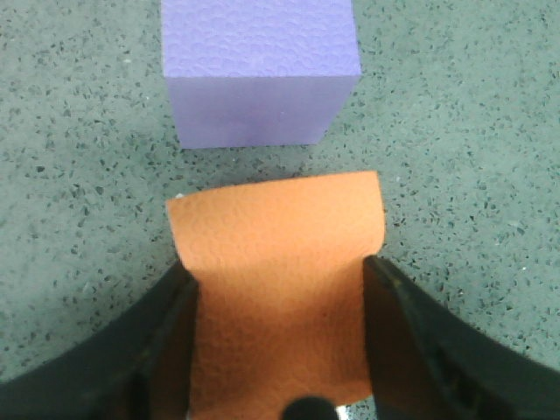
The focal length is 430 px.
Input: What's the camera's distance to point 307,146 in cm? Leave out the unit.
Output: 18.8
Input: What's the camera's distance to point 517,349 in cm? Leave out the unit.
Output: 17.8
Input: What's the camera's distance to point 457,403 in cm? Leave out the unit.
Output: 7.0
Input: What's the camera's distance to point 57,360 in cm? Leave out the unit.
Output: 7.2
